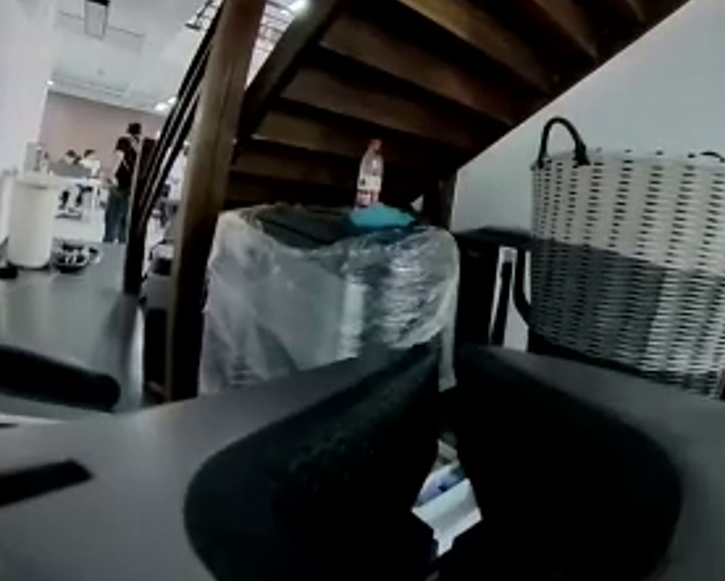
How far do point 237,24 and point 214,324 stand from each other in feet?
4.024

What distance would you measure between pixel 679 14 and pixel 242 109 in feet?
6.855

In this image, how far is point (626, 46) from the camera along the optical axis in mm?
1378

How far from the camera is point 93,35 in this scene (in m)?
3.631

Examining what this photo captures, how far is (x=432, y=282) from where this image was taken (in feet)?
3.518

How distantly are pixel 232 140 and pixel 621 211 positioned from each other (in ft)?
5.100

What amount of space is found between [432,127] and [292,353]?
4.752 ft

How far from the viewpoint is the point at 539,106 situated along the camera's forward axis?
182.0 cm

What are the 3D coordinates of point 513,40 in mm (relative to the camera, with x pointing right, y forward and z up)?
(645, 1395, 1068)

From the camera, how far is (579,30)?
129.6 centimetres

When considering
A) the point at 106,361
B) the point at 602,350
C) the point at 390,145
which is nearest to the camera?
the point at 602,350

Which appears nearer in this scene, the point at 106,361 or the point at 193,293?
the point at 193,293

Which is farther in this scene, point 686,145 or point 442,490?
point 686,145

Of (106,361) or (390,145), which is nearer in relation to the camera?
(390,145)

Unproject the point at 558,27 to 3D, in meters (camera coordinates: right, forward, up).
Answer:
(0.800, 1.248, 1.059)

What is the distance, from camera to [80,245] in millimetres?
4278

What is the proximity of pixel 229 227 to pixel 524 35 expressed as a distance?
1449 millimetres

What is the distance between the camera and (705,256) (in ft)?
1.232

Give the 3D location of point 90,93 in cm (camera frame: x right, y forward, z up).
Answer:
(-411.1, 490.0, 251.9)

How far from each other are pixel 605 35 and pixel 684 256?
1.759 metres

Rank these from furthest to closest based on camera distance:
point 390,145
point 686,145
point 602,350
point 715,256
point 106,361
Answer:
point 106,361, point 390,145, point 686,145, point 602,350, point 715,256

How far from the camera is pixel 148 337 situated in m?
2.063

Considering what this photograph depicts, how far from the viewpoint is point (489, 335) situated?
61.93 inches
